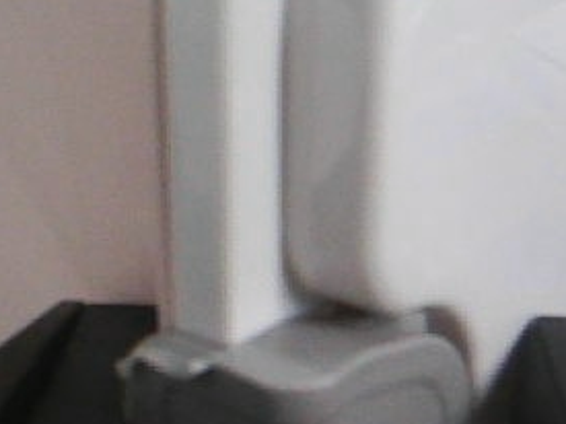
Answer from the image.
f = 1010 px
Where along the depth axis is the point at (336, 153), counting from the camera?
89mm
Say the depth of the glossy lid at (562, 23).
108mm
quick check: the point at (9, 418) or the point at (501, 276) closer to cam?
the point at (9, 418)
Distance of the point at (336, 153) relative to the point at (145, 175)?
18mm
